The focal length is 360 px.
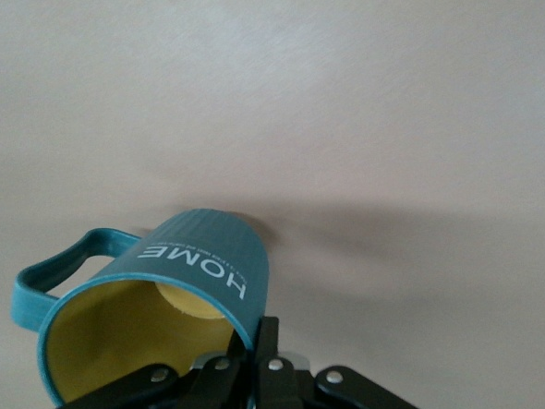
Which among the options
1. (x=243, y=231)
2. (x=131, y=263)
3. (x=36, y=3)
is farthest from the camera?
(x=36, y=3)

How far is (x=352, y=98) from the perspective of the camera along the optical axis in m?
0.217

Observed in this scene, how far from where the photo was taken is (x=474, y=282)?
0.769ft

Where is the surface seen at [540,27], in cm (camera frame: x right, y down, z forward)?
(15.1, -10.0, 19.6)

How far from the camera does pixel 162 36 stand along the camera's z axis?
219mm

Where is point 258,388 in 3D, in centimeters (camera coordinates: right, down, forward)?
(-0.4, 5.4, 10.5)

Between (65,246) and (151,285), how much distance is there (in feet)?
0.286

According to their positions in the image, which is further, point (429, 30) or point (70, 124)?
point (70, 124)

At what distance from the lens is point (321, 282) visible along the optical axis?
24.6 centimetres

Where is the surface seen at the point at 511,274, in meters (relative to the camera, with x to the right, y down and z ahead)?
(0.159, 0.047, 0.230)

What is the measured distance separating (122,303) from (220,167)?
0.099 metres

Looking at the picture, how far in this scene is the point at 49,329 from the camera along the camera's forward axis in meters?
0.134

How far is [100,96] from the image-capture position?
23.1 cm

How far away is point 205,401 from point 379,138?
0.180 meters

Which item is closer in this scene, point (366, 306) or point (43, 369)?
point (43, 369)

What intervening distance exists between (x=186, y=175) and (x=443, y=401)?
246mm

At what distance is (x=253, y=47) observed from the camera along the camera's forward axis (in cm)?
21.6

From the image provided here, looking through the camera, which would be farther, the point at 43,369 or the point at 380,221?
the point at 380,221

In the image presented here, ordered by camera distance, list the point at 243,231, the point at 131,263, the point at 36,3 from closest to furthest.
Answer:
the point at 131,263
the point at 243,231
the point at 36,3

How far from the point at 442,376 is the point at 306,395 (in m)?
0.195

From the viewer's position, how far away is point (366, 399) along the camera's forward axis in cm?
9.7

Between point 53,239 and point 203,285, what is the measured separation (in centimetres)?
18.5

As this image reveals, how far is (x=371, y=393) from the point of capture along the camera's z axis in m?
0.100
